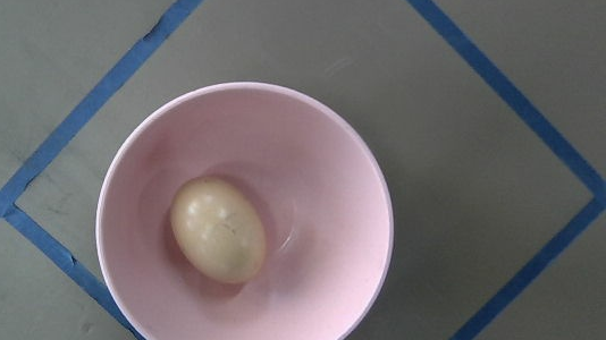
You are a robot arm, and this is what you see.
Question: width check, the egg vs 10 centimetres: is it wider
Answer: No

